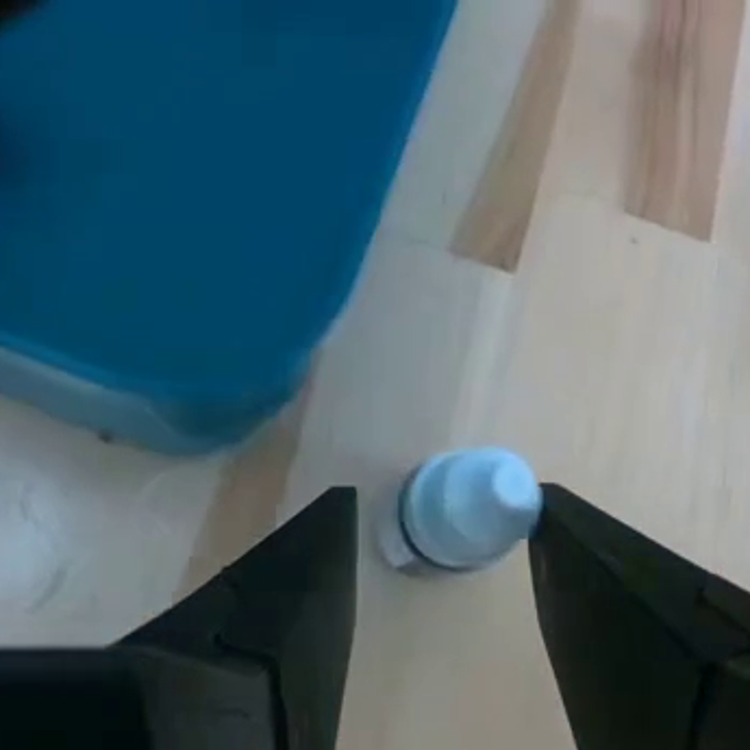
Operator: depth from camera for the small white cap
Tell me briefly.
Robot: Looks like 0.104 metres.
Operator: What move in the plane normal to the approach direction makes the tool tip face the small white cap head-on? Use a full sentence.
Robot: Move 0.002 metres to the right and 0.005 metres up to align with the small white cap.
